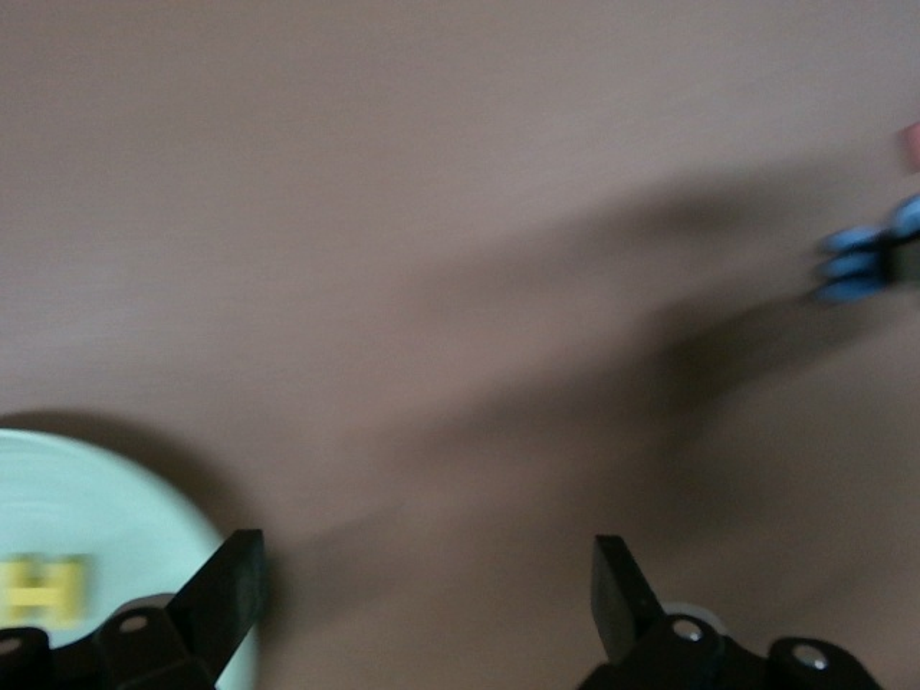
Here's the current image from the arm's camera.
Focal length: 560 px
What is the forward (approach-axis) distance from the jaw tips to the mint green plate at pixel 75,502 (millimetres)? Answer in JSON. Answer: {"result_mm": 85}
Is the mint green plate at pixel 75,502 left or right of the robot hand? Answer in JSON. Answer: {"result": "left"}
